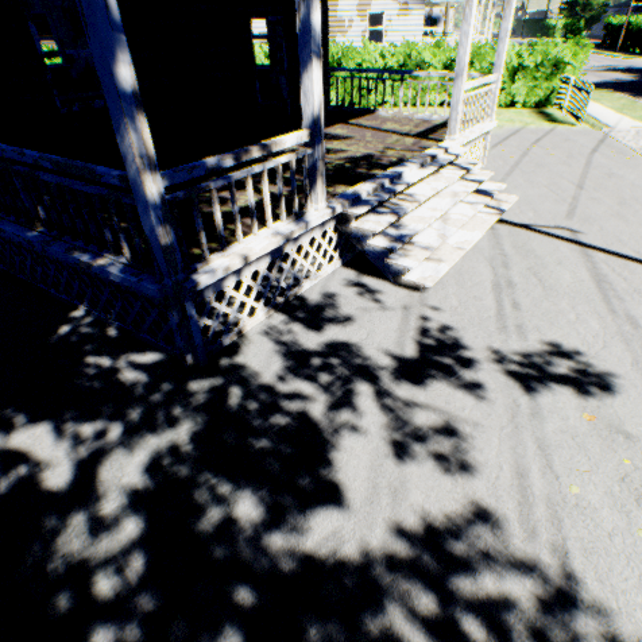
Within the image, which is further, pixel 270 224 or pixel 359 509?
pixel 270 224

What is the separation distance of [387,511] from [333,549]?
534 mm

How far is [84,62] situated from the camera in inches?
678

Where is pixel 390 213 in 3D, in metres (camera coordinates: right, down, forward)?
(1.08, -1.62, 6.74)

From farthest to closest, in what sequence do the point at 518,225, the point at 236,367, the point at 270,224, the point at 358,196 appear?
1. the point at 518,225
2. the point at 358,196
3. the point at 270,224
4. the point at 236,367

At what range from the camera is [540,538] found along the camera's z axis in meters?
3.10

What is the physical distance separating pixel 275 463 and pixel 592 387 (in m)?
3.42

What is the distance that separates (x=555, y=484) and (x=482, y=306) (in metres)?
2.88

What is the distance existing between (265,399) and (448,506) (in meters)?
2.10

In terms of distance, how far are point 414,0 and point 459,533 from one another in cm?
2839

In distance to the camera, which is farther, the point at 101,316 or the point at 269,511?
the point at 101,316

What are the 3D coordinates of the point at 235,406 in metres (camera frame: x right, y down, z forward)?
(-0.88, 0.90, 4.44)

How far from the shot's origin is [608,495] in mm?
3375

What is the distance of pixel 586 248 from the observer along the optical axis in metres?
7.33

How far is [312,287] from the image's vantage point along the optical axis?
6.50 m

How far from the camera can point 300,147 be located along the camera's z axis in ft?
31.6

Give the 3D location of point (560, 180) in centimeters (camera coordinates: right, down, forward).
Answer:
(586, -339, 1061)

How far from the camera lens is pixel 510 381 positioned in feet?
15.1

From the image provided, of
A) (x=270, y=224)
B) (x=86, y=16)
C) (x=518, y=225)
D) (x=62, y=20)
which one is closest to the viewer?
(x=86, y=16)

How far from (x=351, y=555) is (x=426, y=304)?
3.75 m

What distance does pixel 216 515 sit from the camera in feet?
11.1

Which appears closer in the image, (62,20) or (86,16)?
(86,16)

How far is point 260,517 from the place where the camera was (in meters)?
3.36
